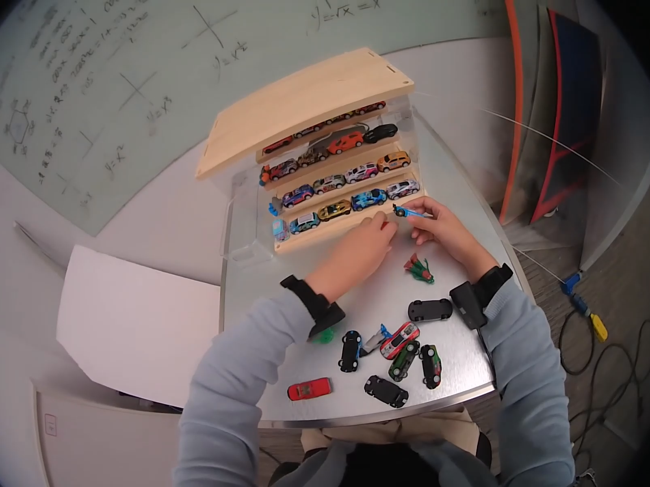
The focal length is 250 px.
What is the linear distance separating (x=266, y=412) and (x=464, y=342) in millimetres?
411

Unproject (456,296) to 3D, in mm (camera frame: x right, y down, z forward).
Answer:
(190, 73, 318)

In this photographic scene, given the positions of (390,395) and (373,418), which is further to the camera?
(373,418)

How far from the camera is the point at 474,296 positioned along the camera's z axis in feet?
0.992

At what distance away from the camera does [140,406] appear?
1.308m

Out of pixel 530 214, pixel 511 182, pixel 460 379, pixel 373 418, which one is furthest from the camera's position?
pixel 530 214

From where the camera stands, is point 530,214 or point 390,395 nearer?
point 390,395

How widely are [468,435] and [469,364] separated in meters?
0.259

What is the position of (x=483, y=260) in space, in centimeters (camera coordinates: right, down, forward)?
(22.8, 2.1, 30.6)

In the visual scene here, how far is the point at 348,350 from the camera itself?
355 millimetres

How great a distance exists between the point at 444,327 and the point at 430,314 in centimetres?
3.6

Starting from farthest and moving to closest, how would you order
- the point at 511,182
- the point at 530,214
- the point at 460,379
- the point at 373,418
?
the point at 530,214
the point at 511,182
the point at 373,418
the point at 460,379

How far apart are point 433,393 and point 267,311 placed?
0.871ft

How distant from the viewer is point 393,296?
1.289 ft

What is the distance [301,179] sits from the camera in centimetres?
60.4

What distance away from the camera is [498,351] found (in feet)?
0.851

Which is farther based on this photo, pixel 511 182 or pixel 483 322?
pixel 511 182

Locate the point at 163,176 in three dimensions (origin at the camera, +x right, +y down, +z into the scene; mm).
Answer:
(-567, -246, 730)

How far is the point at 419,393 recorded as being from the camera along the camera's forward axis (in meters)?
0.296

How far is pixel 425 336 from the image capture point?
0.339 meters

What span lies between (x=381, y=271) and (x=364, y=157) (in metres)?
0.220

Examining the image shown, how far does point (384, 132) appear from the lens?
439 millimetres

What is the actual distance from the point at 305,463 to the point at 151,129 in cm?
90.9
